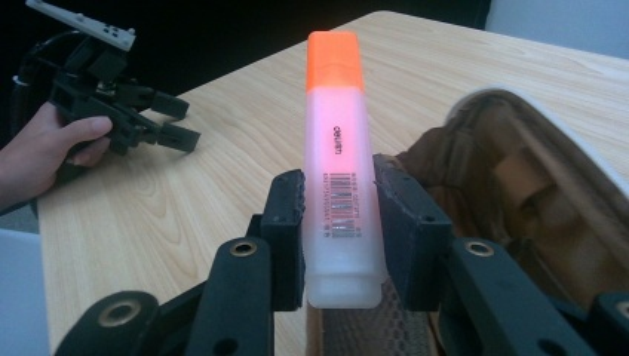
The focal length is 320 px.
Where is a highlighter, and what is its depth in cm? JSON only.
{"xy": [341, 229], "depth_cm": 8.6}
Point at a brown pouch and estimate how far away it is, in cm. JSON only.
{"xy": [527, 192], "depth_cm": 15.2}
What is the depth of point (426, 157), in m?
0.23
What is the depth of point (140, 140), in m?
0.30
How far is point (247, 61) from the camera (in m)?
0.57
